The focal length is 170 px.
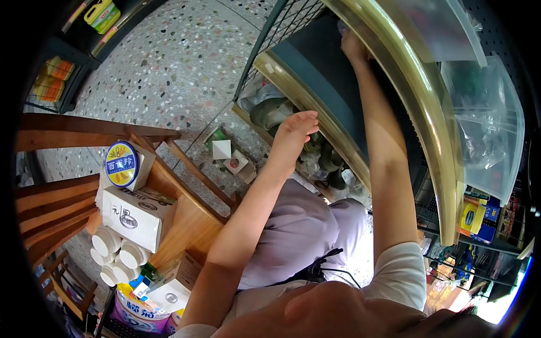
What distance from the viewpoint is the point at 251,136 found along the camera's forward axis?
0.715 meters

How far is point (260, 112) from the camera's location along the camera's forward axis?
1.603 feet

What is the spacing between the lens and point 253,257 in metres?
0.370

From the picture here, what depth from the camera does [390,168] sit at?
24.2 cm

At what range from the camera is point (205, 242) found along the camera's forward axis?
1.063ft

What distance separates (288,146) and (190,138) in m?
0.555

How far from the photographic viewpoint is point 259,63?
0.282 meters

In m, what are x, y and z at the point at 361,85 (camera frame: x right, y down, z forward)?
(0.166, -0.171, 0.285)

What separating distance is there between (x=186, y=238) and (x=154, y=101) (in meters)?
0.621

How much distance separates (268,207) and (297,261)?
0.495 feet

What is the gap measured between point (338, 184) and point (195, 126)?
0.616m

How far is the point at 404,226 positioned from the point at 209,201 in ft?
2.379

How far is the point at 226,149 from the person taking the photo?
582mm

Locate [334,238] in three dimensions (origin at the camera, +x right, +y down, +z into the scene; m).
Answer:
(0.118, 0.142, 0.336)

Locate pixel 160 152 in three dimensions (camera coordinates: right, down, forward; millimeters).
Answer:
(-506, -84, 615)

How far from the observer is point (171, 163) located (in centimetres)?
64.9

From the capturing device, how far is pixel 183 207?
30.0 cm
